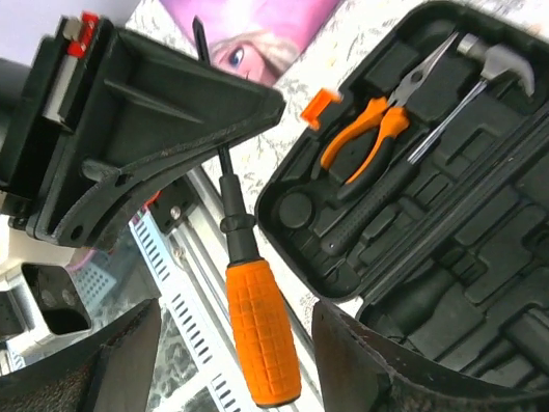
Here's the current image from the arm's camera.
Operator: Going to the hammer @ (499,61) after the orange handle @ (259,319), would the gripper head left or right?
Robot: right
Operator: A time-of-flight sensor at the camera times light round trips. Which gives the longer round trip: the hammer @ (499,61) or the orange handle @ (259,319)?
Robot: the hammer
Operator: In a horizontally flipped copy of this photo, which side of the hammer @ (499,61) would the orange handle @ (259,319) be on: right or left?
Robot: right
Operator: If you cropped rows off the top of the photo one at a time, which of the hammer @ (499,61) or the orange handle @ (259,319) would disappear first?
Robot: the hammer
Operator: Does reaching the hammer @ (499,61) with the camera take a longer move than reaching the orange handle @ (259,319)?
Robot: yes
Operator: If paint floods the photo upward from the bottom, does the orange handle @ (259,319) stay clear of it longer than the hammer @ (499,61)?
Robot: no
